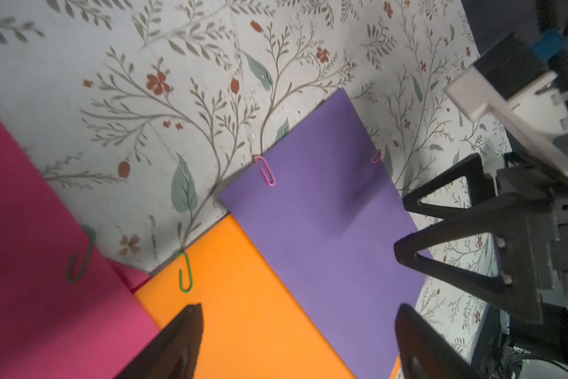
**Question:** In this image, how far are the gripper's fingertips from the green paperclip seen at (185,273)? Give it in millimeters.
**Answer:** Distance is 82 mm.

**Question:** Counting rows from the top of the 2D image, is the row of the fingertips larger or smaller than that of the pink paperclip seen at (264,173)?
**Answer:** The row number is larger for the fingertips.

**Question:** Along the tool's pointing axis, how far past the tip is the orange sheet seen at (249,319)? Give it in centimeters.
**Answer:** Around 4.3 cm to go.

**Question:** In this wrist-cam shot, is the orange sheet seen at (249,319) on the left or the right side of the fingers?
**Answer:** I'm going with left.

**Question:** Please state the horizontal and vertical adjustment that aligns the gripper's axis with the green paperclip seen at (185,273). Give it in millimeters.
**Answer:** Go 65 mm to the left and 25 mm down.

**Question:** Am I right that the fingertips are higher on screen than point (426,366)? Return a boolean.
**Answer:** True.

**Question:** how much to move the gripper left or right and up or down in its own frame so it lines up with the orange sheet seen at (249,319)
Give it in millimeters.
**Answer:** Aligning the claw with the orange sheet seen at (249,319) in the end effector's frame takes 31 mm to the left and 64 mm down.

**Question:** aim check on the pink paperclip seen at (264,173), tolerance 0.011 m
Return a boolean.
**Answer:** False

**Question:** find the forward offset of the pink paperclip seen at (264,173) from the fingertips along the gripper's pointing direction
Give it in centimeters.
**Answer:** Approximately 9.9 cm.

